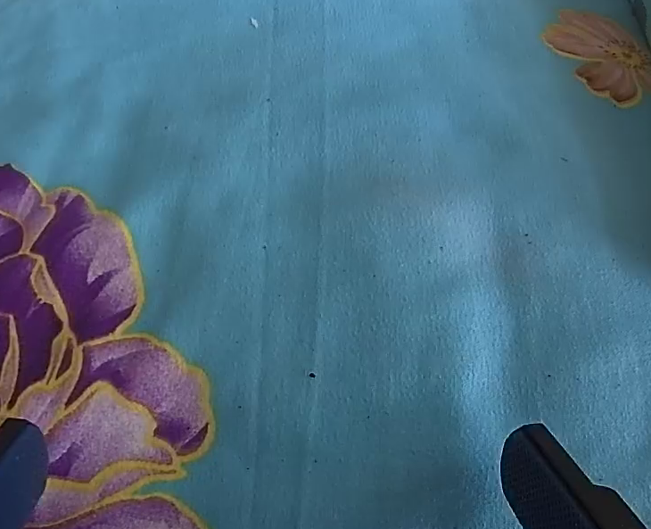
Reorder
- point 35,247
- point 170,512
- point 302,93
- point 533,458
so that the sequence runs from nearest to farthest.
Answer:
point 533,458, point 170,512, point 35,247, point 302,93

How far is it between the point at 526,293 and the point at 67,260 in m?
0.134

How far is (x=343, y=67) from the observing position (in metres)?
0.197

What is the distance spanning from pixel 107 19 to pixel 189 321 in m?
0.163

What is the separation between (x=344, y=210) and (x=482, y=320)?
5.1cm

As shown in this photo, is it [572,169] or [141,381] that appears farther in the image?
[572,169]

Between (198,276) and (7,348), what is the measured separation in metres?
0.060

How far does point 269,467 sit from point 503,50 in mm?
183

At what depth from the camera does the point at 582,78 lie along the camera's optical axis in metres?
0.200

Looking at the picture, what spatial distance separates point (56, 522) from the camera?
4.37 inches

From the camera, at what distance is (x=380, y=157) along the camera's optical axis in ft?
0.566

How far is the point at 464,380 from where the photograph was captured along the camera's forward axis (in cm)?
13.3

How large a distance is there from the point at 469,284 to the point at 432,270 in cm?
1.1

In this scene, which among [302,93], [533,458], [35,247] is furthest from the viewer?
[302,93]

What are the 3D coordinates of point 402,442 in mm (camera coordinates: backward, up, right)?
(-125, -42, 19)

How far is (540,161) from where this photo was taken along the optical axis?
173 millimetres

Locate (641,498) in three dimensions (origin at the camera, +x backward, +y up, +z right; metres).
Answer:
(-0.115, -0.059, 0.083)

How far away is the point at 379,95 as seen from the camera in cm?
18.9

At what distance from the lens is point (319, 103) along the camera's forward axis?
186 mm

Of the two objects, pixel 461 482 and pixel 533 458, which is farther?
pixel 461 482

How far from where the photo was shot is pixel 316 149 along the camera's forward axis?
17.4 centimetres

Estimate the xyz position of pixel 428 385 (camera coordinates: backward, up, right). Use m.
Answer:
(-0.132, -0.030, 0.026)

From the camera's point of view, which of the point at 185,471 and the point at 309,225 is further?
the point at 309,225
